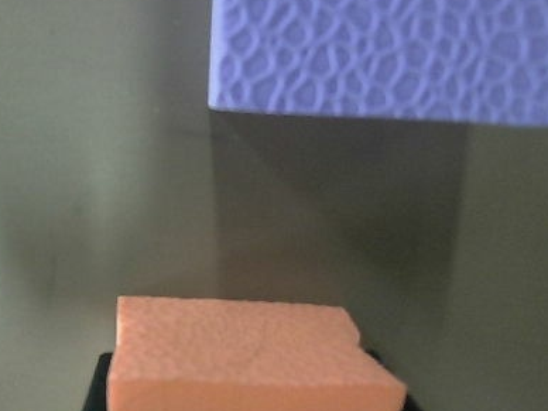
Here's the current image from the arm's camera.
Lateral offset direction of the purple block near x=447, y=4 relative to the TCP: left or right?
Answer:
right
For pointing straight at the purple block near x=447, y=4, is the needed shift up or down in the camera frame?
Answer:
up
